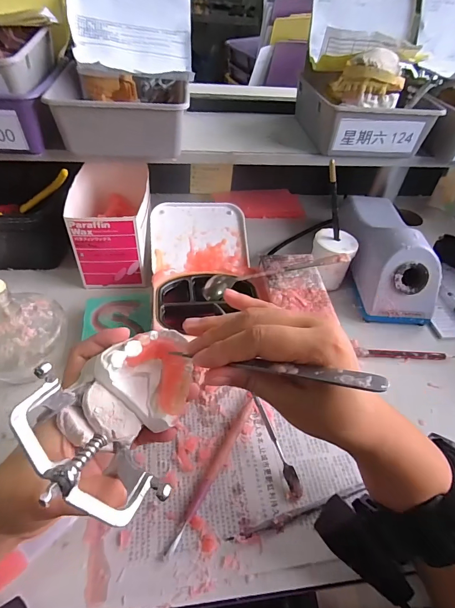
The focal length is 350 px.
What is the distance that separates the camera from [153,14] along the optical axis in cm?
45.7

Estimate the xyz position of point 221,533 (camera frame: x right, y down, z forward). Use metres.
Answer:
(-0.005, 0.182, 0.276)

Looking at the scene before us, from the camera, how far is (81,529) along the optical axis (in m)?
0.272

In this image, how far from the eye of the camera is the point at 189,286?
0.401 m

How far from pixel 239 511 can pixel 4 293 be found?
278 millimetres

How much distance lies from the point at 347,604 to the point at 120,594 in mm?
286

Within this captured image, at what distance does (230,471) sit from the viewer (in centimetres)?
30.9

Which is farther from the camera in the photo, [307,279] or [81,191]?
[81,191]

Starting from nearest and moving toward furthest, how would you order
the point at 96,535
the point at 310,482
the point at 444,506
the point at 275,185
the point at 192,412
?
the point at 444,506 → the point at 96,535 → the point at 310,482 → the point at 192,412 → the point at 275,185

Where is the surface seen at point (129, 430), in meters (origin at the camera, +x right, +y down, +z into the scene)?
(-0.064, 0.082, 0.226)

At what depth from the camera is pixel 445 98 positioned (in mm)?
556

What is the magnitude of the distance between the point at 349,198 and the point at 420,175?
0.286 meters

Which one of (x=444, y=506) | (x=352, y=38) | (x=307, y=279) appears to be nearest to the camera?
(x=444, y=506)

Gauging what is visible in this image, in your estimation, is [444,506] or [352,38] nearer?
[444,506]

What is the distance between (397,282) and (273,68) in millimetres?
602

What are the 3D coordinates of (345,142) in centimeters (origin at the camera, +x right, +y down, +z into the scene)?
(15.4, -21.1, 45.6)

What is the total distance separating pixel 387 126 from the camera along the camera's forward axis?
17.59 inches

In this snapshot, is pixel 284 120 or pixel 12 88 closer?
pixel 12 88

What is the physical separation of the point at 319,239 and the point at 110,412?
1.122 feet

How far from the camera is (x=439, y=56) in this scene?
0.529 meters

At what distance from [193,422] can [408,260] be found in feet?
1.016

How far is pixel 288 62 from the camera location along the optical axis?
76.2 cm

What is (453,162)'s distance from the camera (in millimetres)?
484
